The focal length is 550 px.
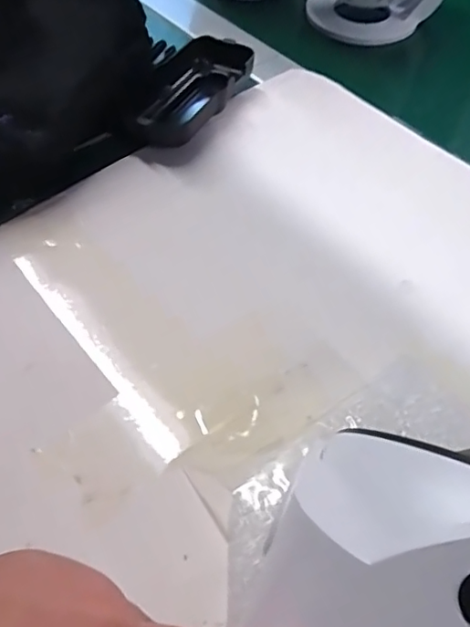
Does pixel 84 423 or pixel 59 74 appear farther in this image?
pixel 59 74

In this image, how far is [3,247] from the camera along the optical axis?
1.000ft

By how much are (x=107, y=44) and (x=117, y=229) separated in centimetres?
12.4

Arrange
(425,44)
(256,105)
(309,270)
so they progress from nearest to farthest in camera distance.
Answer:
1. (309,270)
2. (256,105)
3. (425,44)

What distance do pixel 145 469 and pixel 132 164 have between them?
0.201 m

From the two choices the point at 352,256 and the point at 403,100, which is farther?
the point at 403,100

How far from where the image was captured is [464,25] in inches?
28.98

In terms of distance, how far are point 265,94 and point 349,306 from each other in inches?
7.29

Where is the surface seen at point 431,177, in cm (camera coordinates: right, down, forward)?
(12.3, -8.7, 35.9)

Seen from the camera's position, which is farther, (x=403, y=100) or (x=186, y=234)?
(x=403, y=100)

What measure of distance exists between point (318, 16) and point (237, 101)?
0.136 metres

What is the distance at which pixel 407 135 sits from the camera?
15.05 inches

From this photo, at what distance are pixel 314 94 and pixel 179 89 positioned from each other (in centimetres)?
9.6

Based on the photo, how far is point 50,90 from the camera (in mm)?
328

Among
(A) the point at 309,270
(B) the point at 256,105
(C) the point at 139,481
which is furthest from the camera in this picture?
(B) the point at 256,105

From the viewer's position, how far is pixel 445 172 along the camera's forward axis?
365mm

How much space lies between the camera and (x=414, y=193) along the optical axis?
35.0cm

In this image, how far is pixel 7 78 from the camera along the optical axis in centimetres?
30.8

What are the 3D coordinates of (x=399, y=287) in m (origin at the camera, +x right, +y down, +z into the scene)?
(0.090, -0.015, 0.312)

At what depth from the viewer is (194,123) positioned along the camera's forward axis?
0.359 metres

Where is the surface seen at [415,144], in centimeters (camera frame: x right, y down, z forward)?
(12.0, -11.3, 37.8)

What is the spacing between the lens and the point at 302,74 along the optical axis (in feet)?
1.341

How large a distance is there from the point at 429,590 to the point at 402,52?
79.2 centimetres
